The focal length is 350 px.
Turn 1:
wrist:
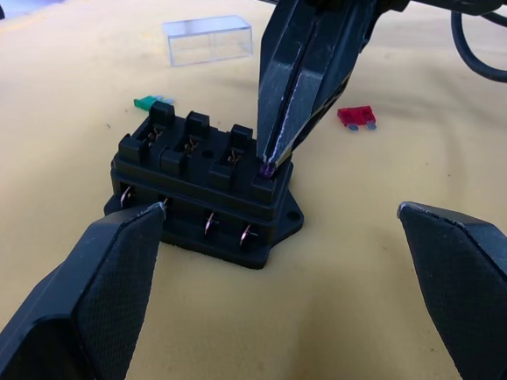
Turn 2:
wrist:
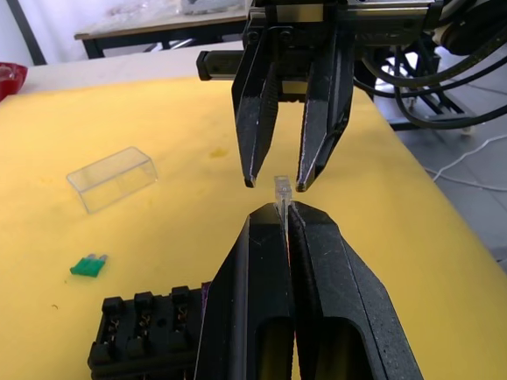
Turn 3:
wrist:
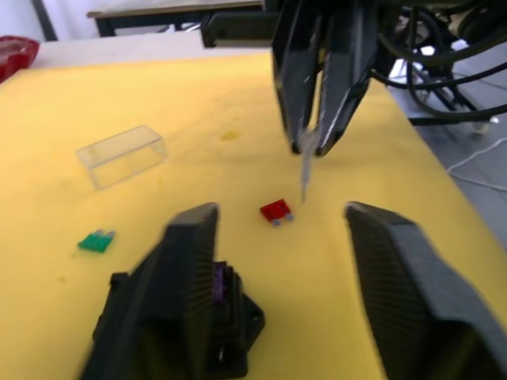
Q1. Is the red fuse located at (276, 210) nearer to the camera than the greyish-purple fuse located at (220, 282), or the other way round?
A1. Going with the greyish-purple fuse.

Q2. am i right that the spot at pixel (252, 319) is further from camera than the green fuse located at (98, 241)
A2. No.

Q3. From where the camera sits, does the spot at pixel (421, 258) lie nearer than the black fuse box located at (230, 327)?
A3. Yes.

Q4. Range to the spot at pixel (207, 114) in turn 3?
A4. I'd say 378 millimeters.

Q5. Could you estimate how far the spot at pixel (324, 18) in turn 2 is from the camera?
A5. 147 millimeters or so.

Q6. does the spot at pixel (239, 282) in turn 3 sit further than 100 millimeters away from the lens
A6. Yes.

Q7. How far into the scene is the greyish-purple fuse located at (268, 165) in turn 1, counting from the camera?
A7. Somewhere near 118 millimeters.

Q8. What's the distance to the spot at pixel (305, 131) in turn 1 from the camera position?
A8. The depth is 111 millimeters.

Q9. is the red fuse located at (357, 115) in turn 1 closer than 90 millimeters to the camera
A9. No.

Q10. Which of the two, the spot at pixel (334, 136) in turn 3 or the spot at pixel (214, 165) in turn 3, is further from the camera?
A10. the spot at pixel (214, 165) in turn 3

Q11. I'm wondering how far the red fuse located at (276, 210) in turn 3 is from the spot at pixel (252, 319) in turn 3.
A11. About 85 millimeters apart.

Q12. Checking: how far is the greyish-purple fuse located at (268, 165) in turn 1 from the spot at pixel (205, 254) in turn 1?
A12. It's about 45 millimeters.

